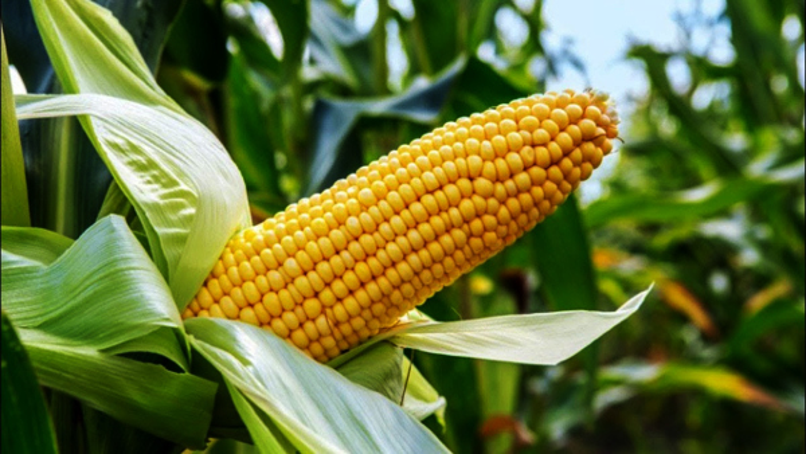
- pixel (543, 129) to the green husk leaf near (508, 336) dist (millimeters): 74
- camera-to-corn cob distance (millimeters): 422
- depth to pixel (126, 167) (millimeters): 412
